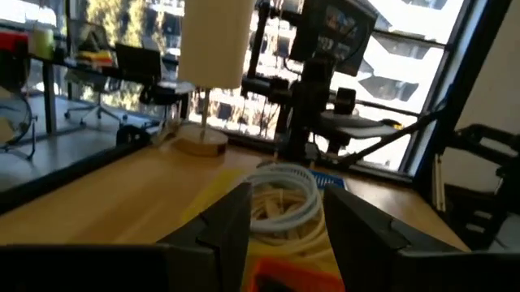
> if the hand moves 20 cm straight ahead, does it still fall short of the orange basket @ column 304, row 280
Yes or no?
no
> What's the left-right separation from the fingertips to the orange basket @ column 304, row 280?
right 3.3 cm
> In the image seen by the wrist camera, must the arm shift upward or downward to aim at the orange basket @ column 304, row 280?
down
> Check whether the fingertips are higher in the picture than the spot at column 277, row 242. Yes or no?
yes
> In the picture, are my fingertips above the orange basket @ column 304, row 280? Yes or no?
yes
